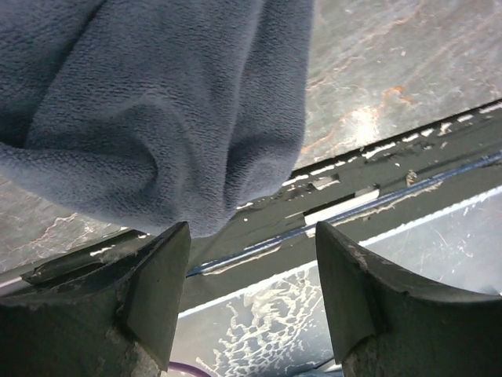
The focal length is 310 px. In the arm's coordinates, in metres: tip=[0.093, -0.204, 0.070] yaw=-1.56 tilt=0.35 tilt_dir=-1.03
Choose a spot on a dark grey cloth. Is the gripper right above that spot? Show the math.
Dark grey cloth: at (152, 114)
Going straight down, the gripper lands at: (240, 202)
Gap right in the image ≈ -0.034 m
Gap up in the image ≈ 0.056 m
Image right, in the arm's axes = (cos(yaw), sin(yaw)) = (cos(-1.56), sin(-1.56)) = (0.011, -1.000)
Image up, in the arm's axes = (-sin(yaw), cos(yaw)) = (1.000, 0.011)
Move = gap right * image right + gap up * image up = -0.034 * (0.011, -1.000) + 0.056 * (1.000, 0.011) = (0.056, 0.035) m
Goal = tip + move = (0.093, -0.204) + (0.056, 0.035) = (0.149, -0.169) m
Length of the move = sqrt(0.056^2 + 0.035^2) = 0.066 m
Lined up (within 0.02 m)? 0.066 >= 0.02, so no
